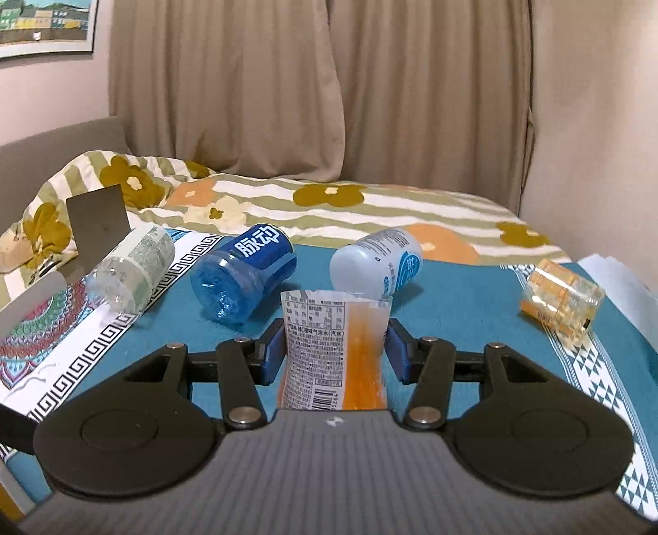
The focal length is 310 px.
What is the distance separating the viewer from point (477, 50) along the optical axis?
1060 mm

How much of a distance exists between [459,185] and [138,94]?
1.767m

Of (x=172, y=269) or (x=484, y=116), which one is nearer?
(x=172, y=269)

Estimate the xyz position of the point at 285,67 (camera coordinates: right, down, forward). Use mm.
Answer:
(-212, -831, 1167)

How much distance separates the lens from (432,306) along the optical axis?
0.285 meters

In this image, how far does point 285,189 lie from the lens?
114.7 cm

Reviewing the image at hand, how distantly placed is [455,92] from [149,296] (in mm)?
1413

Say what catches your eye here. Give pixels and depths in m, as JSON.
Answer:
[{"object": "orange cup", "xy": [335, 354], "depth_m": 0.114}]

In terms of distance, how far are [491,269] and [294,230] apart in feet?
2.068

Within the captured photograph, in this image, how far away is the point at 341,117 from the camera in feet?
3.859

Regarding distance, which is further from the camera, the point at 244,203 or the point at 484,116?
the point at 484,116

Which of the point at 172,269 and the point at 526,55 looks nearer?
the point at 172,269

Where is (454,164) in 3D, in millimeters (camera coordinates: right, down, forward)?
(577, -434, 1343)

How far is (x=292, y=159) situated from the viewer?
1.381 m

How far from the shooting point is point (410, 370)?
9.3 cm

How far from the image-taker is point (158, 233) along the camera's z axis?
0.952 ft

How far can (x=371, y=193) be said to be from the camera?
43.50 inches

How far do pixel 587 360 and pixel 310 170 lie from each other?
132.5cm
